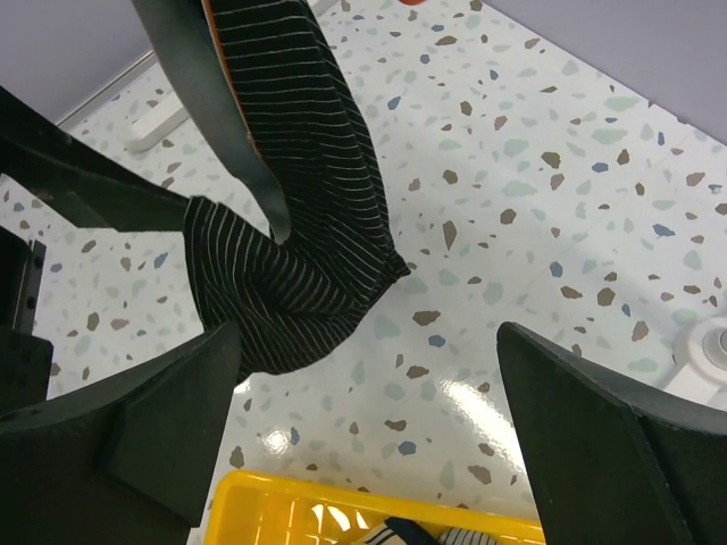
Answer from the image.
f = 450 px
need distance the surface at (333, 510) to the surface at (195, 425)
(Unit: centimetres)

Somewhere around 32.0 cm.

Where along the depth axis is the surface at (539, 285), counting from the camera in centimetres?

The depth is 42.6 cm.

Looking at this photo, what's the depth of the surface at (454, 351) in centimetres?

Around 41.8 cm.

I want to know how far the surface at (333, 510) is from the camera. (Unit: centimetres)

Looks like 38.6 cm.

